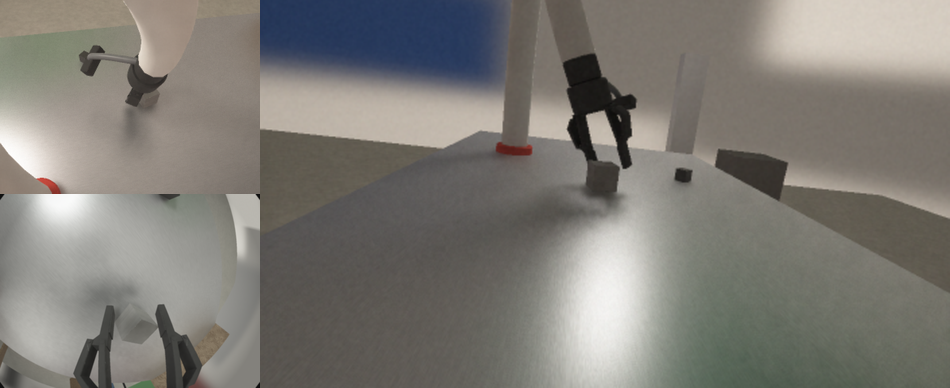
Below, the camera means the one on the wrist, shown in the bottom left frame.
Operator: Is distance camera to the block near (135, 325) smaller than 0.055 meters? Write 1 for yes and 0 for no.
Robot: 0
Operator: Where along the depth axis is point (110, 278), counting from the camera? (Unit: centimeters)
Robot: 14.5 centimeters.
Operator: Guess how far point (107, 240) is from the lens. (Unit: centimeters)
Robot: 12.0 centimeters.
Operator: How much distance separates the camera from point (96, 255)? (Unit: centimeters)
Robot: 12.4 centimeters.
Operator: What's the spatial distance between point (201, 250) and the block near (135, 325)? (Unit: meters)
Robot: 0.241 meters.
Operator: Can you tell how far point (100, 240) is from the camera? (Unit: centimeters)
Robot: 11.7 centimeters.
